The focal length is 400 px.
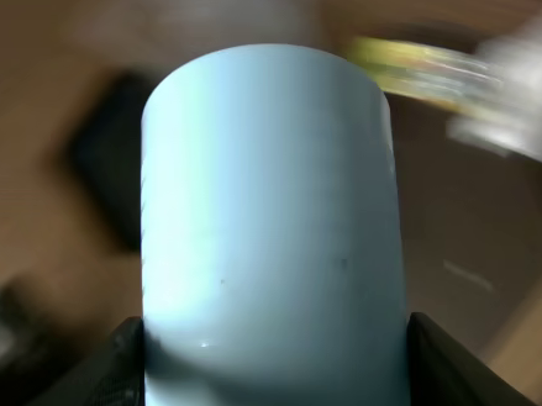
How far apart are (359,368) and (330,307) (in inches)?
0.53

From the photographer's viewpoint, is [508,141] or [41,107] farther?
[41,107]

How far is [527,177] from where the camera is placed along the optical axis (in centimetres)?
32.1

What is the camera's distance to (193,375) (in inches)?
2.96

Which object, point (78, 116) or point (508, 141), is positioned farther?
point (78, 116)

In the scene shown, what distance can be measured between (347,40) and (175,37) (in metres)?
0.296

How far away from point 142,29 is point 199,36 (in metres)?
0.139

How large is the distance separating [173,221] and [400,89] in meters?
0.366

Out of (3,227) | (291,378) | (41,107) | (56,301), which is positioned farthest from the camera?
(41,107)

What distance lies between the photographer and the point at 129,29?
0.704 m

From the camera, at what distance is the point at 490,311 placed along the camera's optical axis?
302mm

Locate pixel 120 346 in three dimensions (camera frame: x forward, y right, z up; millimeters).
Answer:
(76, -28, -27)

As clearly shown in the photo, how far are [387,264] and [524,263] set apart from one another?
0.911ft

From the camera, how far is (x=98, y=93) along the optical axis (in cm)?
68.8

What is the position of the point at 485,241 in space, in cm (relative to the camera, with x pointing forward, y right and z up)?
(32.1, 17.6, -3.1)

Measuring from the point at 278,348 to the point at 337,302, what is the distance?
0.046ft

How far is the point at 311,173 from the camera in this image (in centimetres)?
8.0

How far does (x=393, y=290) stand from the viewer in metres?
0.087

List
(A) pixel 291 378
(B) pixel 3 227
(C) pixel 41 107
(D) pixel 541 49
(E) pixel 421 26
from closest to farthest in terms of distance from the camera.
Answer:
(A) pixel 291 378
(D) pixel 541 49
(E) pixel 421 26
(B) pixel 3 227
(C) pixel 41 107

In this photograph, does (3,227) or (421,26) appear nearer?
(421,26)

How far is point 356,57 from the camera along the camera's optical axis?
45.0 cm

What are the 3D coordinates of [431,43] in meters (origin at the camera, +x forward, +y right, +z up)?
(0.401, 0.163, 0.162)

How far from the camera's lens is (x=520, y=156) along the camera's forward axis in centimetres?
32.9
